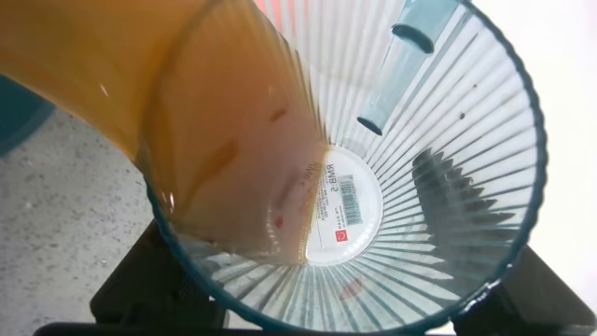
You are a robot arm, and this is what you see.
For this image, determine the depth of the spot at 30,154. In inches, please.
About 7.4 in.
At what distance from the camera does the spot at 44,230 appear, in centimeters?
About 20.3 cm.
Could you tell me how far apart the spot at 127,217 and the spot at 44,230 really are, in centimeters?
About 7.0 cm.
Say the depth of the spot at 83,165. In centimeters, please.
About 22.2 cm.
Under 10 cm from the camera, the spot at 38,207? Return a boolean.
False
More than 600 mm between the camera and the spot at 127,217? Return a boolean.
False
